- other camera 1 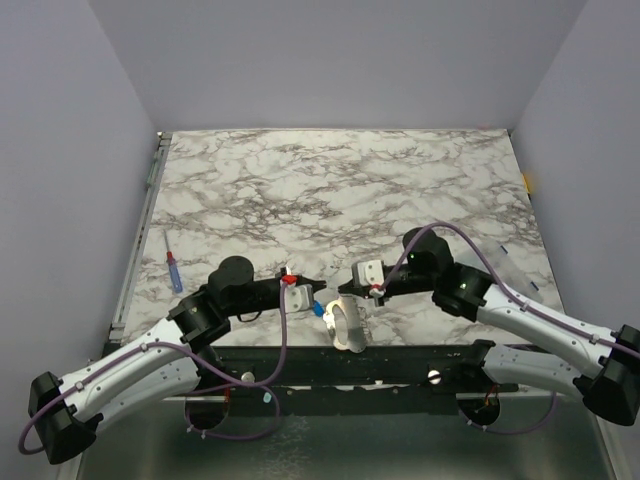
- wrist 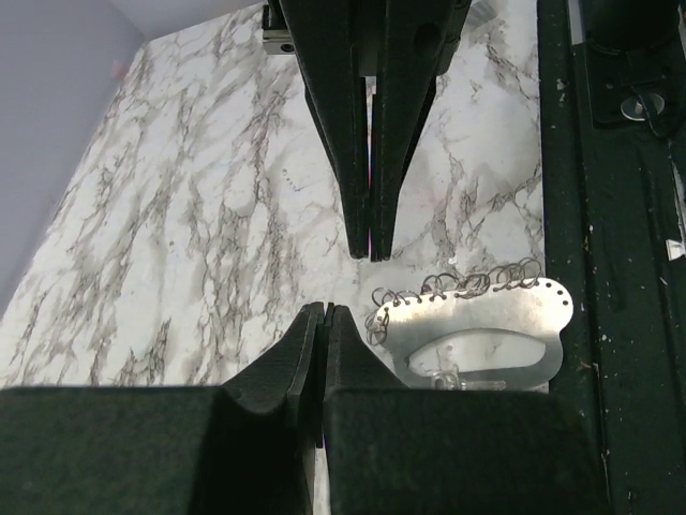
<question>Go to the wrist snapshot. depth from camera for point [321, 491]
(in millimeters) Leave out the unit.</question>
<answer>68</answer>
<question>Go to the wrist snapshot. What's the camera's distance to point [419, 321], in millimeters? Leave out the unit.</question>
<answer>348</answer>
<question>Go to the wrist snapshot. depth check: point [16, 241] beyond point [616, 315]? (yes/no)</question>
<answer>yes</answer>
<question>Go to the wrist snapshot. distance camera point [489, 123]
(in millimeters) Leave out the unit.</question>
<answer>408</answer>
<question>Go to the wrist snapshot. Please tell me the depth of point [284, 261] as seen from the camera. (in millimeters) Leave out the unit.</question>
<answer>433</answer>
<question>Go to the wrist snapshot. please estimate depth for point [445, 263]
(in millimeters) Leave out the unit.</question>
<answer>362</answer>
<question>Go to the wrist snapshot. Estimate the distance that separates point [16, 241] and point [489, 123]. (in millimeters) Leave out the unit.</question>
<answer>685</answer>
